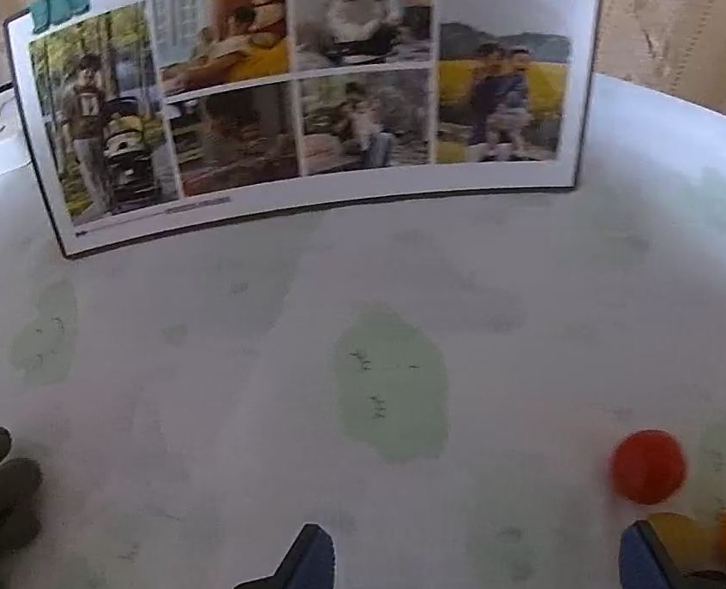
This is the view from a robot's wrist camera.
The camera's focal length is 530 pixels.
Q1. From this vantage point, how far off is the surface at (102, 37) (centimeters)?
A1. 21.2 centimeters

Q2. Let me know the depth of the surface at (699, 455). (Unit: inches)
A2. 7.1 inches

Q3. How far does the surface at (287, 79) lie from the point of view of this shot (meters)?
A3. 0.238 meters

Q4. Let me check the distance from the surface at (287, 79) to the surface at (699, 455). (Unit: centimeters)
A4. 25.2 centimeters

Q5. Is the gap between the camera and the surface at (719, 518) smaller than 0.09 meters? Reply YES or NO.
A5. NO

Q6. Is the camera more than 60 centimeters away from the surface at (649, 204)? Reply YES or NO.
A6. NO

